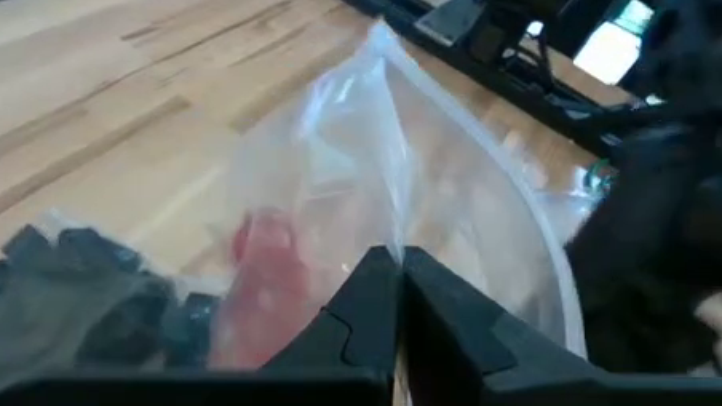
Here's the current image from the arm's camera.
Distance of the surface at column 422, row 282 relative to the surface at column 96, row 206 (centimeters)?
~31.7 cm

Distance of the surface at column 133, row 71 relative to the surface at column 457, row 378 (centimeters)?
~44.6 cm

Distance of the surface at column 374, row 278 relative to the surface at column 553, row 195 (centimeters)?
~45.6 cm

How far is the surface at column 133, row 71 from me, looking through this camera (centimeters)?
~43.3 cm

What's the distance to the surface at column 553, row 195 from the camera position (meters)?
~0.505 m

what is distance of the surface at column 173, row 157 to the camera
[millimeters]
~388 mm

